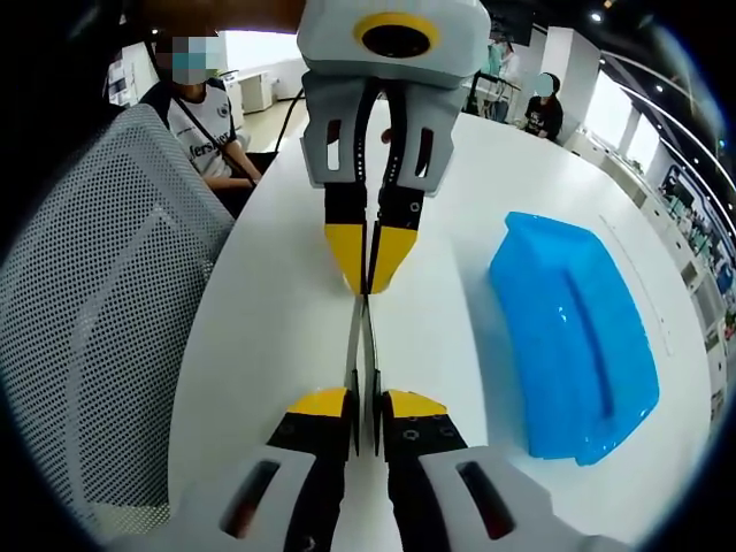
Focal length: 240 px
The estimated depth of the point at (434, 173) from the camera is 113 millimetres.
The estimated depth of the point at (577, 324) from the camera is 152 millimetres.
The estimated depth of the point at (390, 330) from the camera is 148 millimetres.
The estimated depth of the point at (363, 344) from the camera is 142 millimetres.
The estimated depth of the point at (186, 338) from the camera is 158 millimetres.
